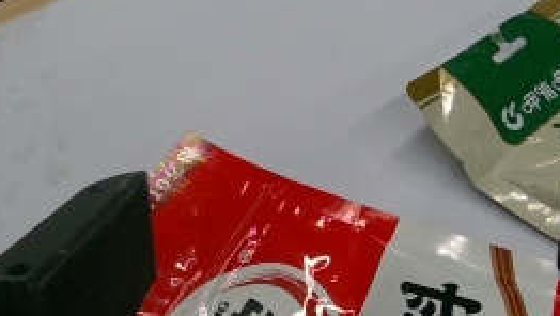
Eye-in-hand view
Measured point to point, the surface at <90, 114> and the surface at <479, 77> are 8.0 in apart.
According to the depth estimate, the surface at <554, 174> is 7.0 in from the camera.
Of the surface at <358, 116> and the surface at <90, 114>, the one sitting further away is the surface at <90, 114>.
